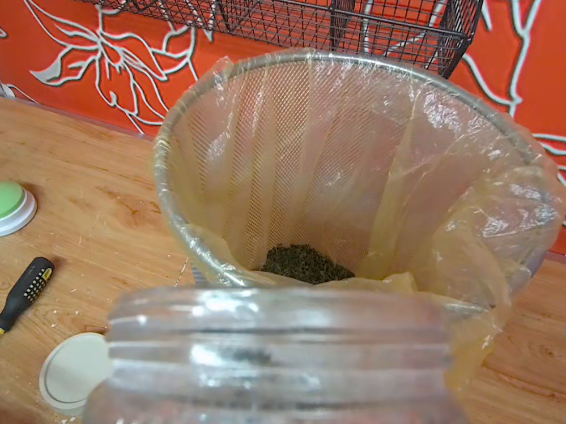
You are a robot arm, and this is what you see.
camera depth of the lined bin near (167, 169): 24 cm.
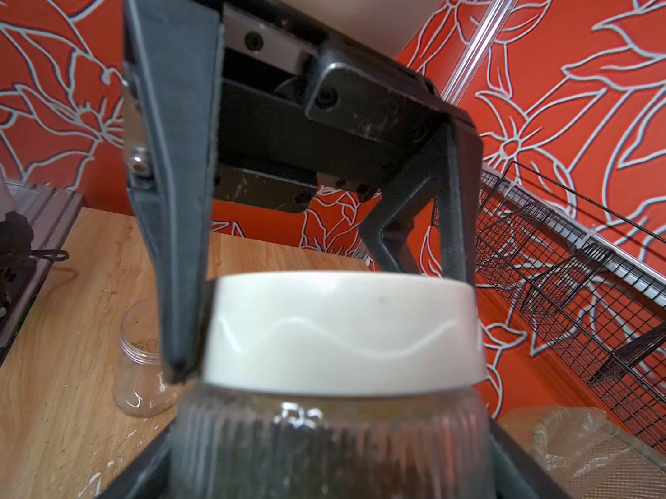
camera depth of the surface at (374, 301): 6 cm.
